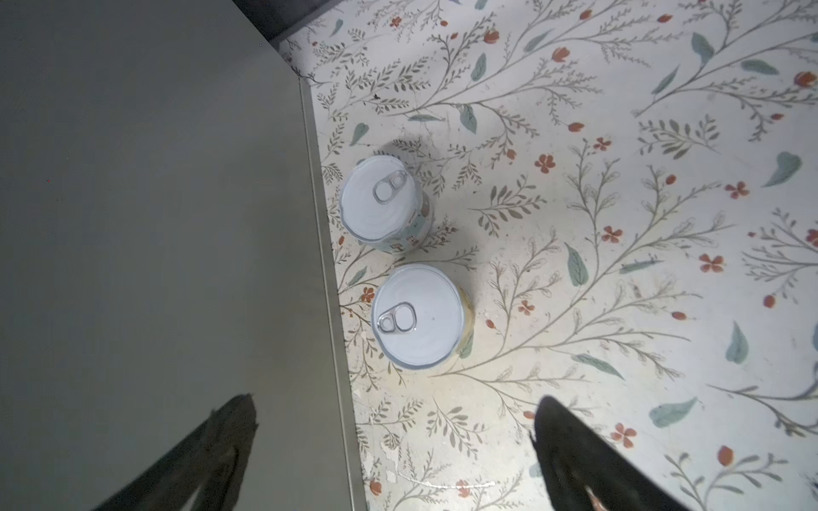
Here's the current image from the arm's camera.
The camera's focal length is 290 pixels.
how far in front of the tool tip is the yellow can at (418, 316), along the approach
Use cm. 11.4
Determine whether the gripper is lined up with the yellow can at (418, 316) to a tolerance of 4 centimetres. (Y/N) N
